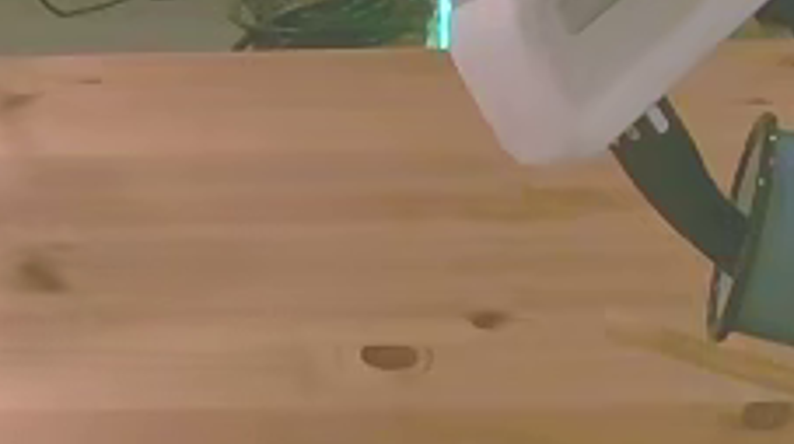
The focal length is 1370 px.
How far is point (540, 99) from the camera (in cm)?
48.4
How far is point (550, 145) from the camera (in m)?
0.491
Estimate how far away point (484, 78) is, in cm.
49.9
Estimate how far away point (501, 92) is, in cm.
49.4
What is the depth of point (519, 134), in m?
0.499
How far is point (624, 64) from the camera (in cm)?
50.4
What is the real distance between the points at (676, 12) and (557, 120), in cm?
7.2
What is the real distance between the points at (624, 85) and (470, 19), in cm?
6.3
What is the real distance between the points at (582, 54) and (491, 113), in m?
0.040
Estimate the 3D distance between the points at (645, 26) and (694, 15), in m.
0.024
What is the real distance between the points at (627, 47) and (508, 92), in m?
0.051
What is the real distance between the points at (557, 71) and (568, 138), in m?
0.024
